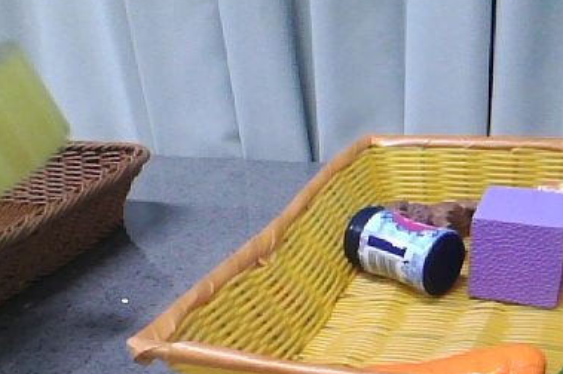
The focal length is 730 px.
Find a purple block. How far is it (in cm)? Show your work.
Position in the image: (522, 223)
Edges: (509, 302), (526, 189)
Apparent span = √((526 − 509)² + (302 − 189)²) = 114 px
Actual span ≈ 8.0 cm
Depth = focal length × actual span / apparent span = 730 × 8.0 / 114 = 51.2 cm
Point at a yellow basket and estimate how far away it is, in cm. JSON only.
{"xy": [280, 327], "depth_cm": 44.9}
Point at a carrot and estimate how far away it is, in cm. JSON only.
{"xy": [508, 364], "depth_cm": 35.2}
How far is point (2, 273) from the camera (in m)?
0.526
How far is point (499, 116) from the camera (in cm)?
73.9
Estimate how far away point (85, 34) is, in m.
0.855
